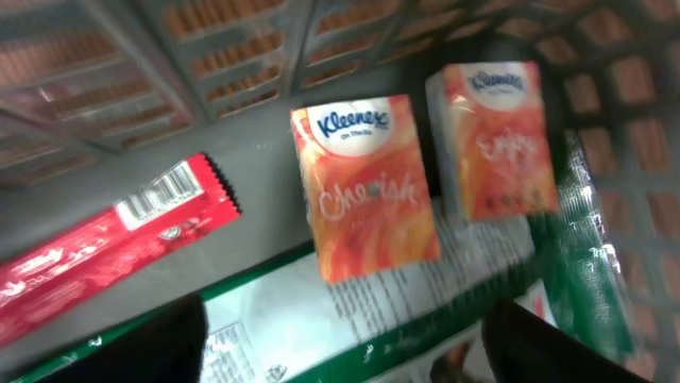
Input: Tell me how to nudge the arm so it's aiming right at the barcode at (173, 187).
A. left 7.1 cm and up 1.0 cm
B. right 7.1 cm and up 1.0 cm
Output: A. left 7.1 cm and up 1.0 cm
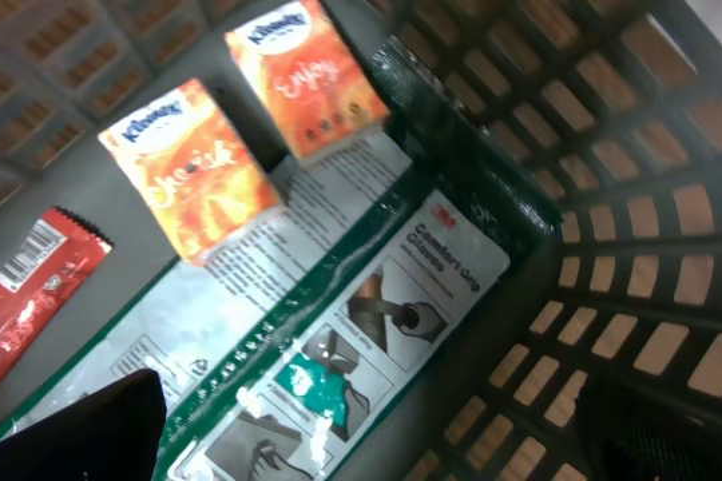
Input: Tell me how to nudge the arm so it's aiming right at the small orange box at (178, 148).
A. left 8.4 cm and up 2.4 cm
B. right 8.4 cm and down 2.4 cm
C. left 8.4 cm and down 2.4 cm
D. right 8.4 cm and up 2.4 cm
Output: A. left 8.4 cm and up 2.4 cm
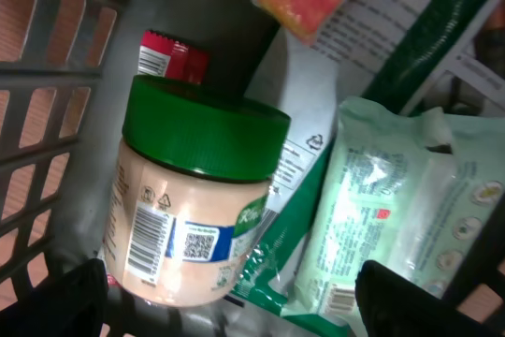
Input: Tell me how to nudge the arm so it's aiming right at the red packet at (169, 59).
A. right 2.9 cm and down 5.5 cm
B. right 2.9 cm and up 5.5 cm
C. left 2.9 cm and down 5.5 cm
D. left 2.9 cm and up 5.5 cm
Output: D. left 2.9 cm and up 5.5 cm
